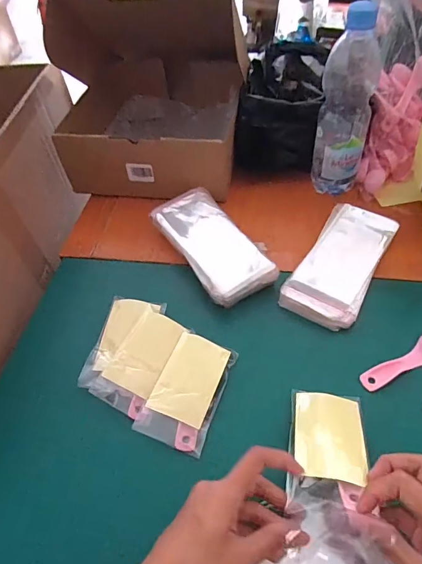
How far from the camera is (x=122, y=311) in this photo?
0.459 meters

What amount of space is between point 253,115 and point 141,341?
0.380 m

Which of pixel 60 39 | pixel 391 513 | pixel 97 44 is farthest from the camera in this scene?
pixel 97 44

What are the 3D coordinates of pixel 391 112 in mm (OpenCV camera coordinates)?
(260, -244, 566)

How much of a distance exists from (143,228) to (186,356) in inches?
9.75

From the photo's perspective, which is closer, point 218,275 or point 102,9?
point 218,275

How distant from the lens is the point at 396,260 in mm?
513

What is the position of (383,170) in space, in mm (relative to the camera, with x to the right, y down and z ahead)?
(255, -164, 579)

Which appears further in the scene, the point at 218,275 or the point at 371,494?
the point at 218,275

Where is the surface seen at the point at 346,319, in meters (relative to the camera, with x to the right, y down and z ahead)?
(0.152, 0.043, 0.440)

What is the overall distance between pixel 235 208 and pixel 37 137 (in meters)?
0.309

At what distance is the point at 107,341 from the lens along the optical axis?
1.458 ft

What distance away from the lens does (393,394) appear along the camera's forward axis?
0.397 meters

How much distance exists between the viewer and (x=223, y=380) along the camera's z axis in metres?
0.408

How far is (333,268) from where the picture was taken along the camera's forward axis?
48.4 centimetres

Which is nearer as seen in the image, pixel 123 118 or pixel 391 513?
pixel 391 513

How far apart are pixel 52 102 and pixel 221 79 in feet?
0.955

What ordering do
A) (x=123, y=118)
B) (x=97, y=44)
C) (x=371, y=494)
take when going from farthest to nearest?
(x=123, y=118)
(x=97, y=44)
(x=371, y=494)

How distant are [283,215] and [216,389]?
28.7cm

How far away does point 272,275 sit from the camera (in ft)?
1.540

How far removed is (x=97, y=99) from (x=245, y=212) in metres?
0.339

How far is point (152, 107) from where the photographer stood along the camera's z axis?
0.745m

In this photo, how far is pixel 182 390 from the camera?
0.399 metres
